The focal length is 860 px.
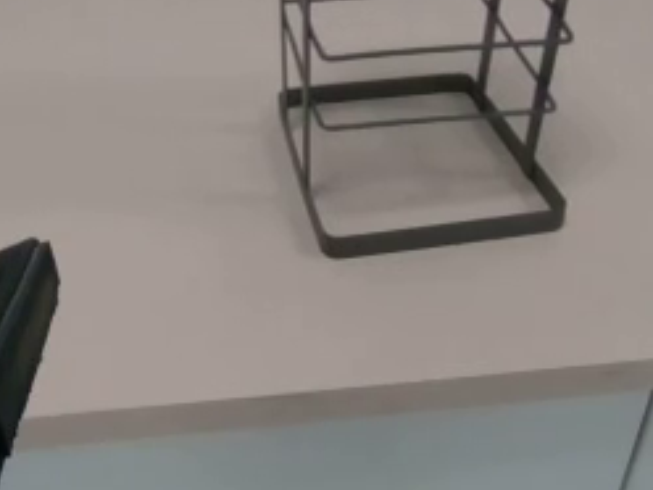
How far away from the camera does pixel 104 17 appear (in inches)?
25.13

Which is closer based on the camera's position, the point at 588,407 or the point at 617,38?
the point at 588,407

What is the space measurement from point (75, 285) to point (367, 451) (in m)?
0.146

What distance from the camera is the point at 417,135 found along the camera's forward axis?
0.478 m

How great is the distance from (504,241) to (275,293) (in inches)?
4.32

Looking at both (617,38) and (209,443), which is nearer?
(209,443)

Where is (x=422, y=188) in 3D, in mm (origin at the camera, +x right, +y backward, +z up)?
(48, -436, 26)

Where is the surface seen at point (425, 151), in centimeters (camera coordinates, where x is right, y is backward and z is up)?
(5.2, -46.5, 4.7)

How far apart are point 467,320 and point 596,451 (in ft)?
0.302

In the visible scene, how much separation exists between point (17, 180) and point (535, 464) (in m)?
0.295

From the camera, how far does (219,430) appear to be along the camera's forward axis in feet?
1.059

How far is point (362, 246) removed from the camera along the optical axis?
1.287 feet

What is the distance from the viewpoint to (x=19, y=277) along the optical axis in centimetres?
11.6

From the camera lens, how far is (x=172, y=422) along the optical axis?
321mm

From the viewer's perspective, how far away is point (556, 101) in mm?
517

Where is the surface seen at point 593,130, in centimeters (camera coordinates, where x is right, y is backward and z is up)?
(14.8, -48.9, 6.2)

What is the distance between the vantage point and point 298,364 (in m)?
0.336

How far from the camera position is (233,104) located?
1.703 feet

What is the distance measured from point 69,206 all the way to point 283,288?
127 millimetres

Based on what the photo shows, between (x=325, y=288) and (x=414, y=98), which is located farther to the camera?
(x=414, y=98)

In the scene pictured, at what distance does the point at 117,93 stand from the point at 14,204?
0.411ft
